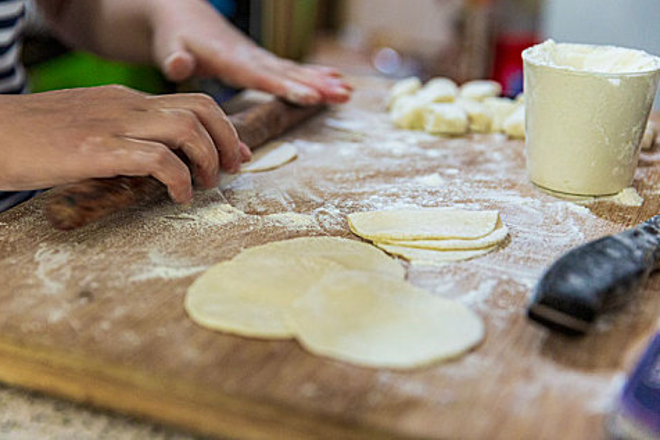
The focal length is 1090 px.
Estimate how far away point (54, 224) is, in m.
0.74
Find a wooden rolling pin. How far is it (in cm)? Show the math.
Position in the image: (146, 188)
Edge pixels: (49, 221), (323, 107)
Apparent size = √((323 - 49)² + (221 - 107)²) = 297 px
Actual size ≈ 21.0 cm
Depth = focal length × actual size / apparent size = 1090 × 21.0 / 297 = 77.1 cm
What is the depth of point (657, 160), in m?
0.94
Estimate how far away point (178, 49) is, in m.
1.05
